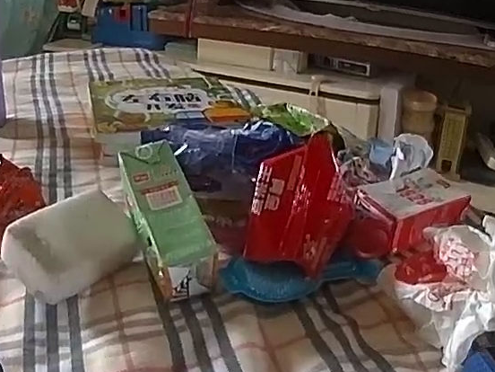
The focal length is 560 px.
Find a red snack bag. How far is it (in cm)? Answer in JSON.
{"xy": [299, 208], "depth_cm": 31.6}
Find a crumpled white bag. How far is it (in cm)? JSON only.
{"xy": [464, 287], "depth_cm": 27.3}
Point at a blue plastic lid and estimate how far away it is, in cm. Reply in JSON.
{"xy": [290, 280], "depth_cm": 32.5}
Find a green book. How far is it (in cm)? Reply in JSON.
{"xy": [159, 110], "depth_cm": 56.6}
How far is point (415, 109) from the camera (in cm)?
138.3
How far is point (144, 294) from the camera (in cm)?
33.3
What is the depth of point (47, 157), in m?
0.50
